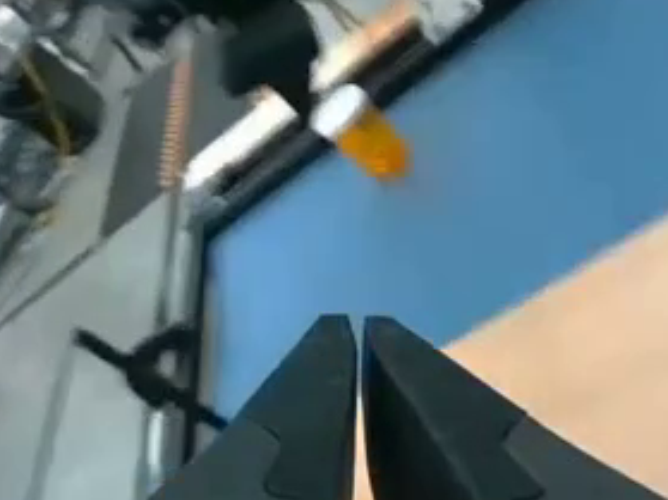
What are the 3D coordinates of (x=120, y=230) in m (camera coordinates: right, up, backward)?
(-0.887, 0.081, -3.168)

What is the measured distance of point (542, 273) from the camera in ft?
1.46

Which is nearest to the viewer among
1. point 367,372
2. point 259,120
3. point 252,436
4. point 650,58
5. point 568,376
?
point 252,436

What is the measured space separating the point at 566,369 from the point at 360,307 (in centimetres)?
20.9

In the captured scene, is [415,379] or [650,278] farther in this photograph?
[650,278]

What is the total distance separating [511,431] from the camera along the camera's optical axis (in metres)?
0.07

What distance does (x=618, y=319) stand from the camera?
34.2 centimetres

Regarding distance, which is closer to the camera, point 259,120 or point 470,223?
point 470,223

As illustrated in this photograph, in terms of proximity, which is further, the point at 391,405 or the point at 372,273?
the point at 372,273

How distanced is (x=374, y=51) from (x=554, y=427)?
0.47 meters

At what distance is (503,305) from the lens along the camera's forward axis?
17.64 inches

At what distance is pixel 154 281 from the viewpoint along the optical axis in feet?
8.84

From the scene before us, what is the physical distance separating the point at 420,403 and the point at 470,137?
504 mm

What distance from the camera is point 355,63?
0.73m

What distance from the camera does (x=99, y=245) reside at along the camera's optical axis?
325.8 centimetres

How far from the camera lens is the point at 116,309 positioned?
277.5cm

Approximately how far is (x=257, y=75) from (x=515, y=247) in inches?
7.21

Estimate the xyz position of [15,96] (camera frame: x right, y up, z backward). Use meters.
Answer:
(-1.595, 0.766, -3.747)

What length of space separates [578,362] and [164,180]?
293.3cm

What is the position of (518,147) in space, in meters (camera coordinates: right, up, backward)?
(0.121, 0.069, -0.520)

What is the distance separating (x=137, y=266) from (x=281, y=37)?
99.78 inches

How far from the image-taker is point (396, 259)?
1.768 ft

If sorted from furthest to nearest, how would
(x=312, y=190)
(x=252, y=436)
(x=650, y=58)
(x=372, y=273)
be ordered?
(x=312, y=190) > (x=372, y=273) > (x=650, y=58) > (x=252, y=436)
